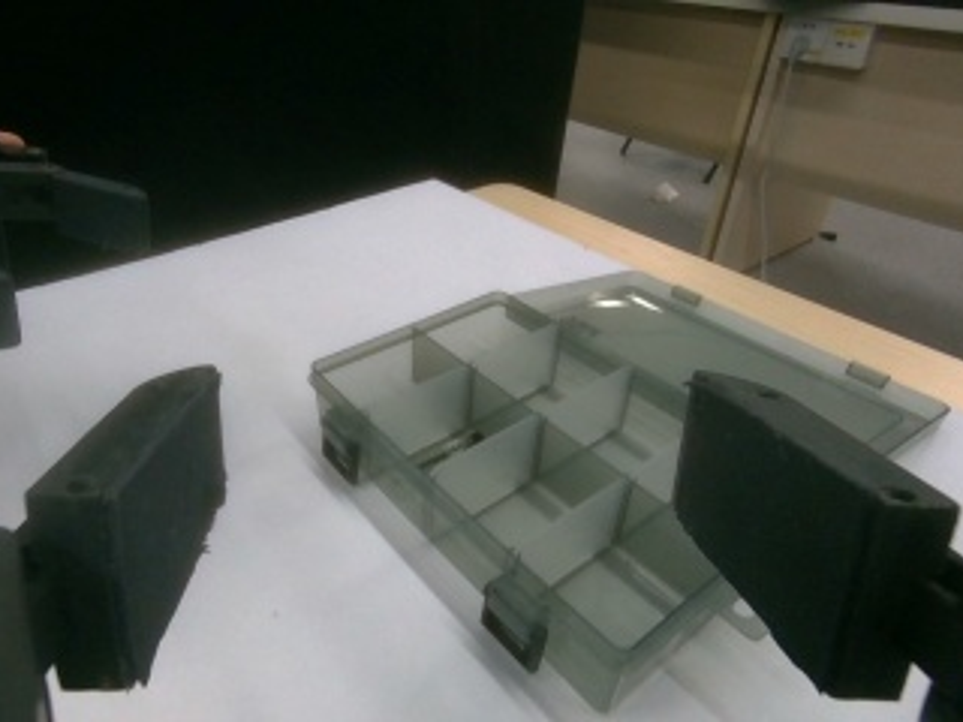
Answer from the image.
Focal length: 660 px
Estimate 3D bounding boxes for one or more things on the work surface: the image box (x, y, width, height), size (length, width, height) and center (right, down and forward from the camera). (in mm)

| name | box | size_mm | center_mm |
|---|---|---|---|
| clear plastic compartment box | [310, 274, 635, 436] | [276, 200, 44] | [70, 19, 346] |

